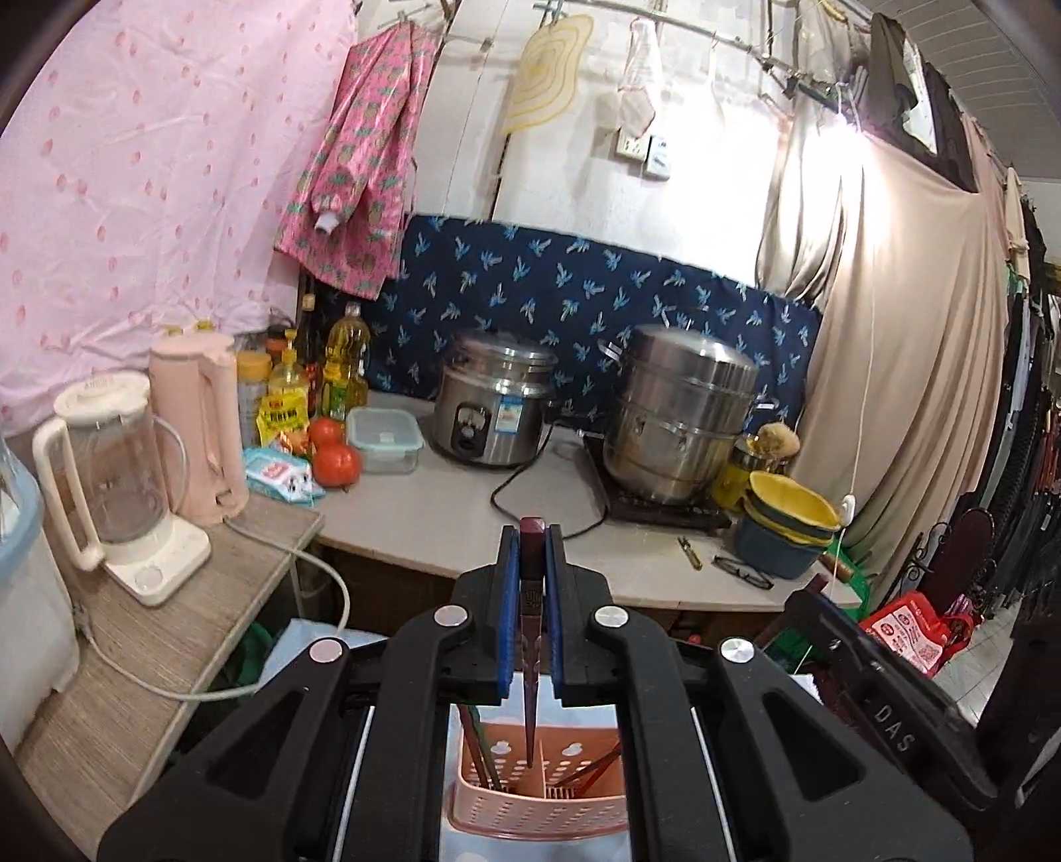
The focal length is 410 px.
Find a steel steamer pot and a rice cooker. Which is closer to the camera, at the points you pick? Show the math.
Steel steamer pot: at (682, 410), depth: about 70.3 cm
Rice cooker: at (490, 398), depth: about 78.4 cm
Depths: 70.3 < 78.4
Closer: steel steamer pot
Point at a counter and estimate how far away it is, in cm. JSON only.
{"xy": [425, 524], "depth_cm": 63.5}
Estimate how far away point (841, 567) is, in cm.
69.1
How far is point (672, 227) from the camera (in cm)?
102.4
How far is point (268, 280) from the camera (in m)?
0.77
